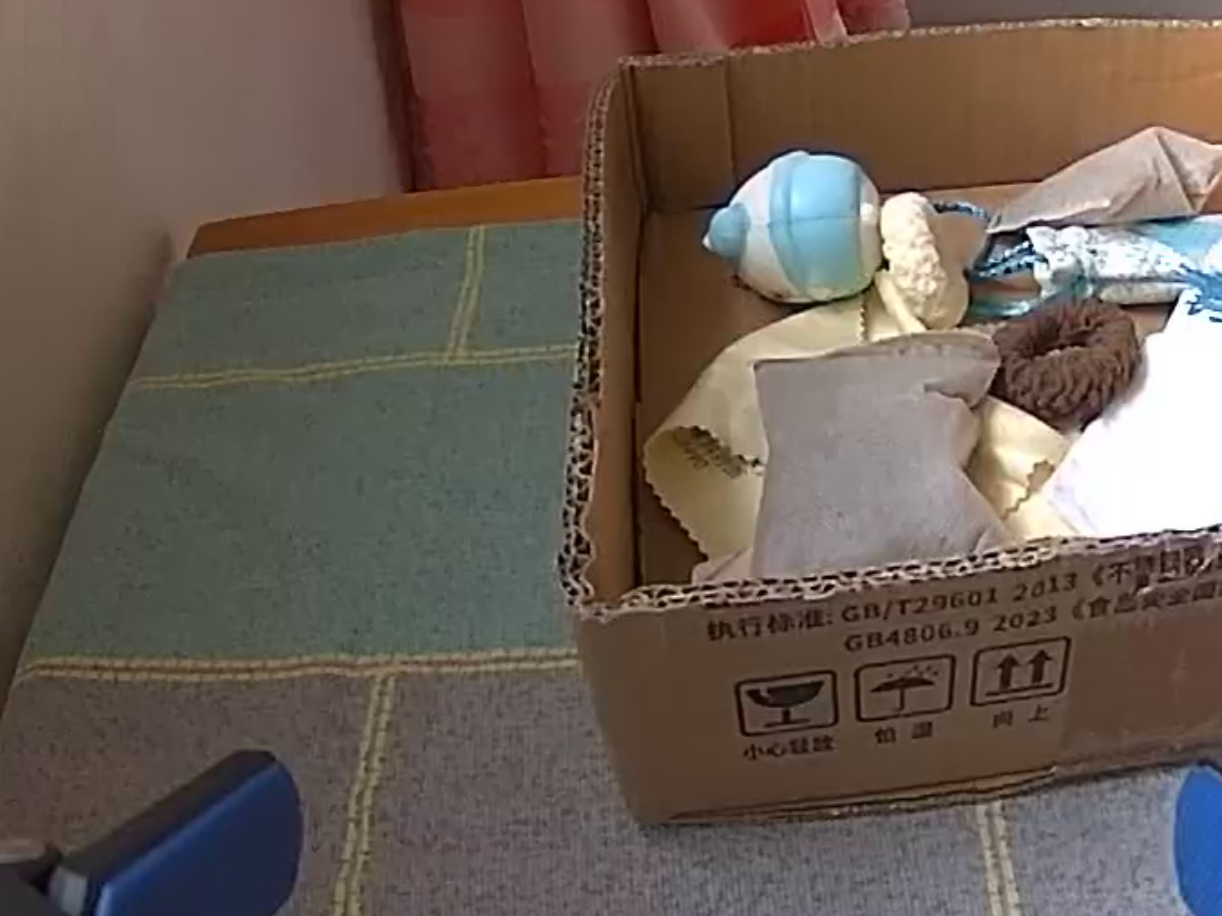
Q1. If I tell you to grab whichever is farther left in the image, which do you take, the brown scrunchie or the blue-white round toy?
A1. The blue-white round toy

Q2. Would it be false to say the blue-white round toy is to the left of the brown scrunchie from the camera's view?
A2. No

